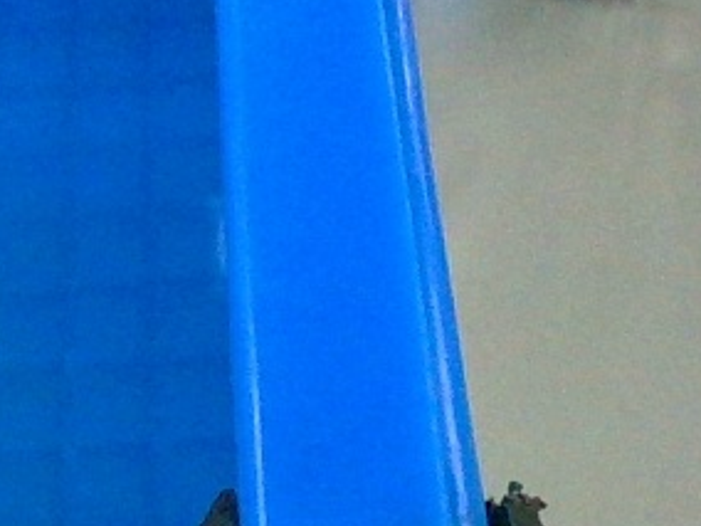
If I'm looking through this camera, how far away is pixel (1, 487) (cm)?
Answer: 22.1 centimetres
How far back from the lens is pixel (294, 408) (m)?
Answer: 0.078 metres
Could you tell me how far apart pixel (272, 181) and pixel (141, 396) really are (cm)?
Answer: 16.0 centimetres
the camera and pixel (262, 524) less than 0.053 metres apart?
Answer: No
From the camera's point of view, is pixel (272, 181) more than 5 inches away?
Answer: No
